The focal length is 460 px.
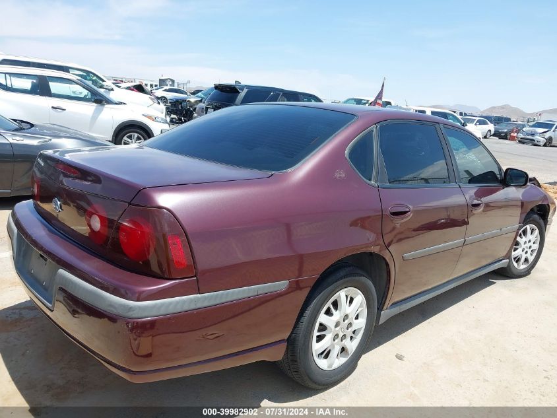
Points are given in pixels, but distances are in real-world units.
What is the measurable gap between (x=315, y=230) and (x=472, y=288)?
8.85 ft

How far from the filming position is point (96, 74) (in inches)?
523

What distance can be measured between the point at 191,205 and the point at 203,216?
0.07m

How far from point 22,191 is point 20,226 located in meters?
3.15

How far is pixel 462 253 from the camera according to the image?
11.1ft

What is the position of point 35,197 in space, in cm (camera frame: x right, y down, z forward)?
(-141, -7, 266)

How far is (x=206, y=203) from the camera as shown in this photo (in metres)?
1.96

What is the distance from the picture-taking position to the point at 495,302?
403 cm

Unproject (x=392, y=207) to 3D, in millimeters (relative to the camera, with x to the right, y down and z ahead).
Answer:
(661, -8, 2672)

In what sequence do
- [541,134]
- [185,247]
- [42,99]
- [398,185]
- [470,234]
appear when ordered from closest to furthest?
[185,247]
[398,185]
[470,234]
[42,99]
[541,134]

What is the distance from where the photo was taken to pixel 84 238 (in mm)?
2130

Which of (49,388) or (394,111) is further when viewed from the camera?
(394,111)

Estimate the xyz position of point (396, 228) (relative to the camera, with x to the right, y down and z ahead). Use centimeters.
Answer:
(69, 11, 269)

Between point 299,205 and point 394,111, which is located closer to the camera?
point 299,205

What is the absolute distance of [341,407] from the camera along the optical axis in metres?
2.49

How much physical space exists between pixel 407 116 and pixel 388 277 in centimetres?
114

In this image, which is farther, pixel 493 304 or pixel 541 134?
pixel 541 134

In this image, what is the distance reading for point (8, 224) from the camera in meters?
2.77

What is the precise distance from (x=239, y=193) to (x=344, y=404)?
133cm

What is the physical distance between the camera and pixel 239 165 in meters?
2.43

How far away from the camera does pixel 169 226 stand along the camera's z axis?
6.07 ft

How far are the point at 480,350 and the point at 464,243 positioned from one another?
0.75m

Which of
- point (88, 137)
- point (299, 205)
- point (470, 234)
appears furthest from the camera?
point (88, 137)
